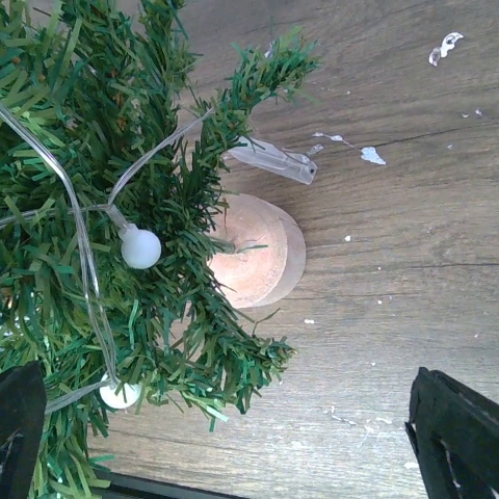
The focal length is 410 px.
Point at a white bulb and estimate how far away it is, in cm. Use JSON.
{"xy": [141, 246], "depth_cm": 15.8}
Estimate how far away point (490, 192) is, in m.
0.298
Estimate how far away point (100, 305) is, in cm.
11.5
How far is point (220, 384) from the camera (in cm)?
15.0
